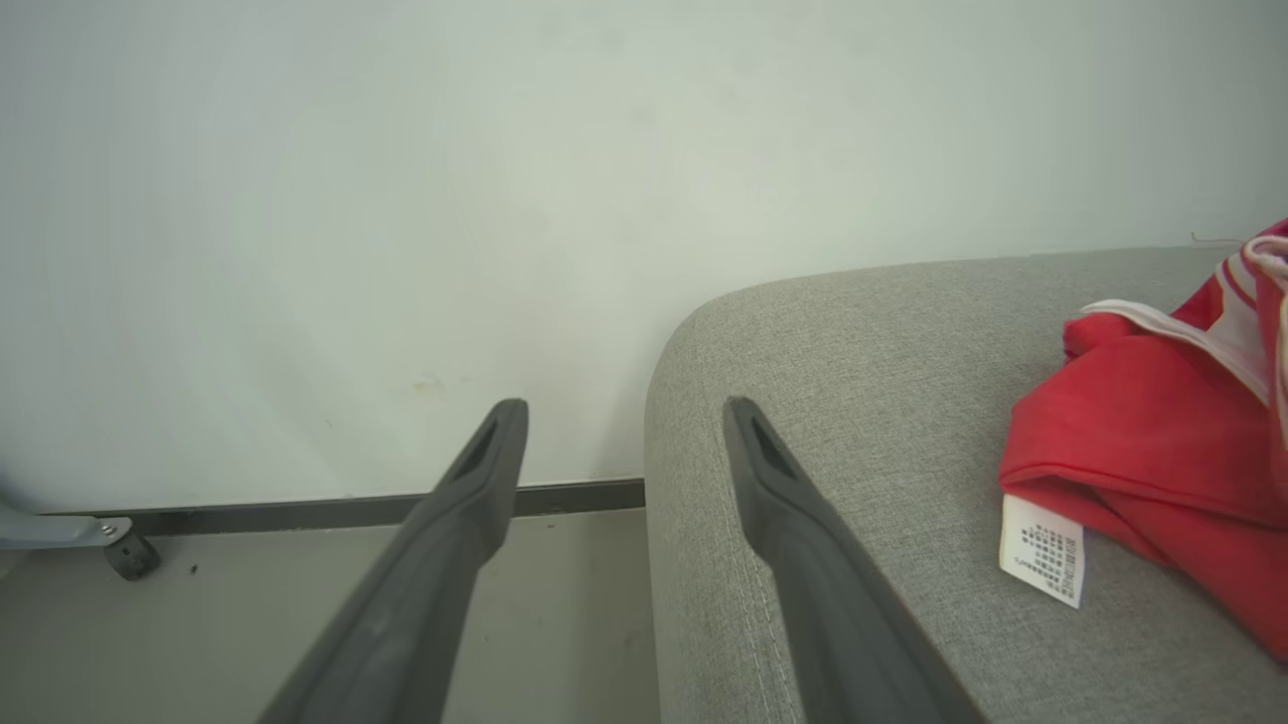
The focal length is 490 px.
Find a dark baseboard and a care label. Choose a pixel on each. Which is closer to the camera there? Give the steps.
Dark baseboard: at (333, 507), depth ~ 64.0 cm
Care label: at (1042, 550), depth ~ 15.5 cm
Depths: 15.5 < 64.0
Closer: care label
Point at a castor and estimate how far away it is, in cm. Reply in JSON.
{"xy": [130, 554], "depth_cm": 59.6}
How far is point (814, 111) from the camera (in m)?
0.37
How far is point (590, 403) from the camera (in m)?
0.55
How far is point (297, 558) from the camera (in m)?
0.62
